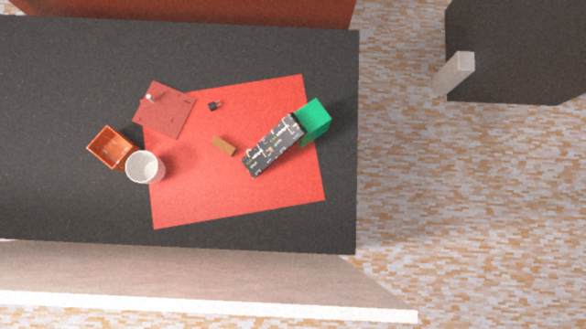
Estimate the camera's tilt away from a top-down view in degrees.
9
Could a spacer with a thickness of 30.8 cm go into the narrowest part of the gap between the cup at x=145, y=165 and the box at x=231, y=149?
nope
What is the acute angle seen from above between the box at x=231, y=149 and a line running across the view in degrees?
33
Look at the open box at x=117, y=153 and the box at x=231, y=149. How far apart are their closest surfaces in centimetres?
23.2
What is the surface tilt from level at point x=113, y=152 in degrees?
0
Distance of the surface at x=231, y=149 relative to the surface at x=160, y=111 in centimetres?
28.0
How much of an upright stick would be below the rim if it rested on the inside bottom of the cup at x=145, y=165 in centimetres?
10.1
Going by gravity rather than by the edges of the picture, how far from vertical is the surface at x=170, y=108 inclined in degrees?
84
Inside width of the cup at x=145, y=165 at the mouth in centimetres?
9.3
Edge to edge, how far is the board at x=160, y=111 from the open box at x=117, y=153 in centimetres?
5.5
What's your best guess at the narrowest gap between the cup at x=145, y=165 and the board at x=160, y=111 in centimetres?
8.3
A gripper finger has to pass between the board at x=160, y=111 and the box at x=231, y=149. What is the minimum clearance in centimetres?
11.6
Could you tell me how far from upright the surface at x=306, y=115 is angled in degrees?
90
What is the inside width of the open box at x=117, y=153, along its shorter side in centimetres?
8.6
